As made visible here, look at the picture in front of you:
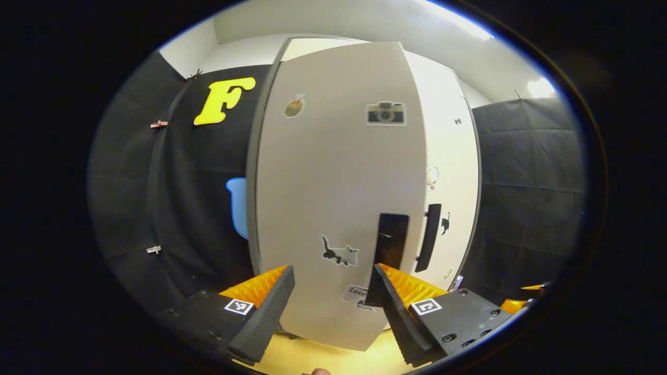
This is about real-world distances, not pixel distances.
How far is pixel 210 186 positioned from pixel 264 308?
2.334 feet

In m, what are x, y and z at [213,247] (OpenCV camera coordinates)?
(-0.545, 0.297, 0.569)

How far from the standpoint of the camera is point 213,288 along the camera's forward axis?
0.549 m

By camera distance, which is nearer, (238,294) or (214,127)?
(238,294)

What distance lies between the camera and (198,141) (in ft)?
1.827

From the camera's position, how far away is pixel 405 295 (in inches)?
3.27

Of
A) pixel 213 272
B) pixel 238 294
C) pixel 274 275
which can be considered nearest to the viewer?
pixel 238 294

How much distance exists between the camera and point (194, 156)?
1.814ft

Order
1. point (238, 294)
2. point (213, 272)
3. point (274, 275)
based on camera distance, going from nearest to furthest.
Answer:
point (238, 294) < point (274, 275) < point (213, 272)

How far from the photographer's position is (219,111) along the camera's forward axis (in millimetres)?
580

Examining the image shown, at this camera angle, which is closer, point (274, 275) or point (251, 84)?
point (274, 275)

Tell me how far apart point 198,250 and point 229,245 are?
0.202 metres

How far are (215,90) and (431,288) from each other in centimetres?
110.3

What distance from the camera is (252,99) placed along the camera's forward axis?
24.20 inches

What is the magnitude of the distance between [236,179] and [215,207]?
0.555ft

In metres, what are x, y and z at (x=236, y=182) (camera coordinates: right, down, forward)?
(-0.395, -0.035, 0.595)

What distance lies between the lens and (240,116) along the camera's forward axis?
603mm

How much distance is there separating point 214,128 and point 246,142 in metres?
0.209

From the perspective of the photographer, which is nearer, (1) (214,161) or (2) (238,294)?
(2) (238,294)

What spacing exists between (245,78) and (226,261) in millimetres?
1054

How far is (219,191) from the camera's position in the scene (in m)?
0.585

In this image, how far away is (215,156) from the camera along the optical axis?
58.0 centimetres

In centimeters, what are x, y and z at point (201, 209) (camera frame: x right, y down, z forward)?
(-58.2, 9.8, 56.3)
